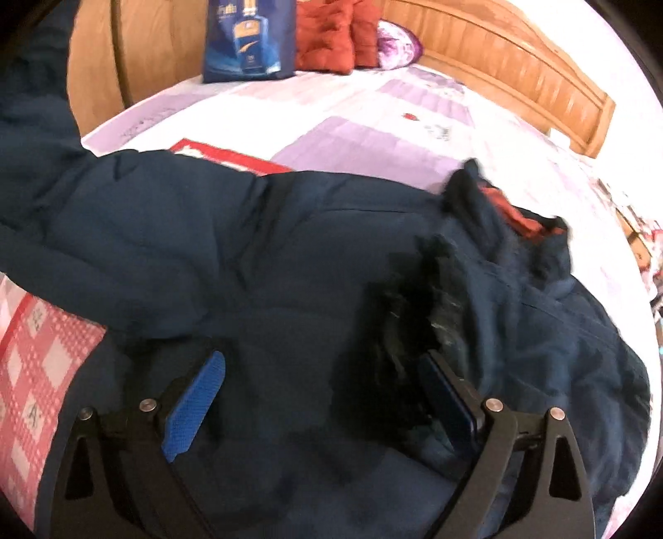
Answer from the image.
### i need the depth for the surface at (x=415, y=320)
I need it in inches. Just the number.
5.5

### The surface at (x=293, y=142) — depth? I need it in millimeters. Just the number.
329

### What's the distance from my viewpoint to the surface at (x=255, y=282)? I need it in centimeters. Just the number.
16.7

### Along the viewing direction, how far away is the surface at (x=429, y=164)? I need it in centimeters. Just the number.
34.0

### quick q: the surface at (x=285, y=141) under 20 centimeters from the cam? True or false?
false

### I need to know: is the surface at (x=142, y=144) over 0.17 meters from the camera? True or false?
true

